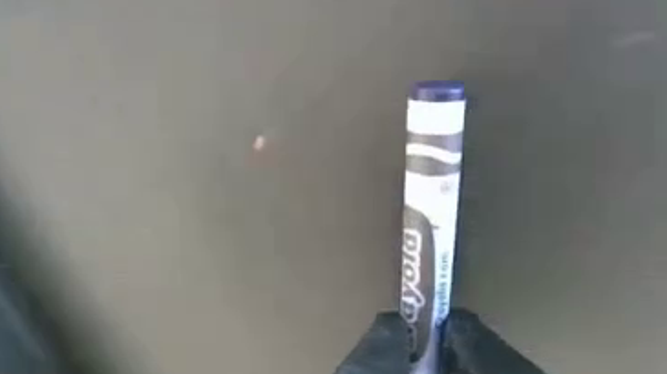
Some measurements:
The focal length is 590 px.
### The blue paper-wrapped crayon @ (430, 218) is how far from the camera?
Options: 3.8 in | 2.4 in
3.8 in

### Is the camera closer to the surface at (130, 298) than to the surface at (488, 274)?
Options: Yes | No
No

### If you measured straight from the blue paper-wrapped crayon @ (430, 218) to the surface at (214, 84) with a ruler, what would you get?
Options: 4.1 in | 1.4 in | 2.0 in | 2.9 in
2.0 in

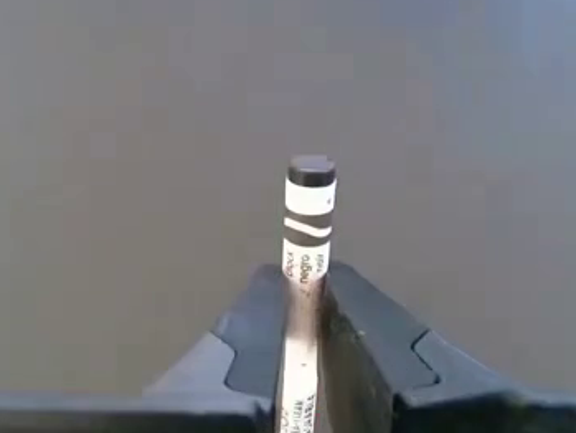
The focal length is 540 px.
### The surface at (558, 220) is how far from the camera?
Options: 8.4 in | 17.1 in
8.4 in

### Is the camera closer to the surface at (415, 118) than to the grey crayon @ (307, 225)?
Options: Yes | No
No

### If you measured straight from the grey crayon @ (307, 225) to the surface at (75, 93) with a ruler, what would you get?
Options: 6.8 in | 3.9 in
6.8 in

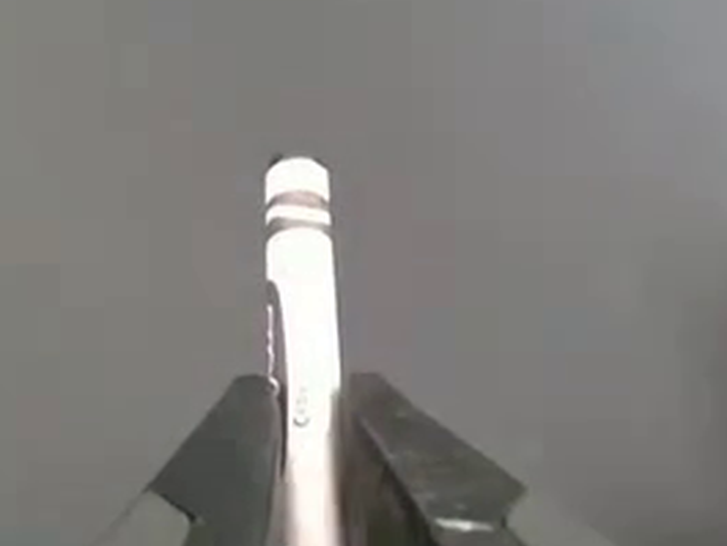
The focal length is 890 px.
### The grey crayon @ (300, 330) is how far from the camera?
Options: 4.3 in | 11.7 in | 7.1 in | 2.6 in
4.3 in

### Is the camera closer to the surface at (58, 423) than to the surface at (662, 124)?
Options: No | Yes
Yes

### If you measured straight from the grey crayon @ (300, 330) to the surface at (711, 412) with a ruler, what would you get?
Options: 7.5 in | 4.1 in | 13.7 in | 25.1 in
7.5 in

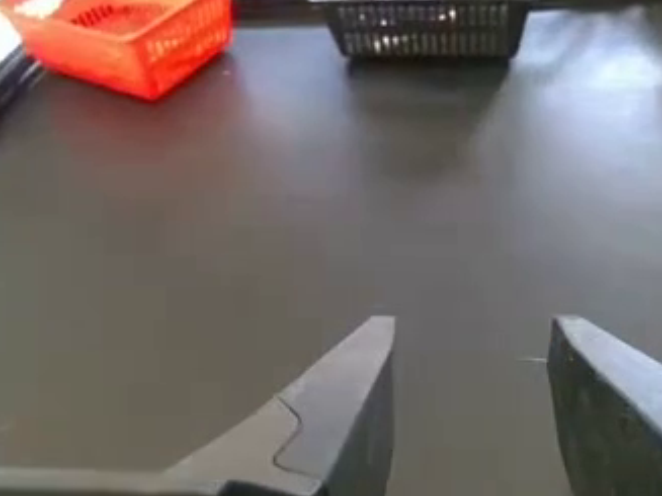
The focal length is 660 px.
### The surface at (401, 152) is how far from the camera?
Options: 15.4 in | 9.0 in
15.4 in

### Is the camera closer to the surface at (515, 316) than to the surface at (529, 90)?
Options: Yes | No
Yes

### If you measured straight from the surface at (314, 399) to the surface at (638, 343) with a ruler, what would you get?
Options: 2.6 in | 4.0 in | 6.1 in | 9.2 in
9.2 in

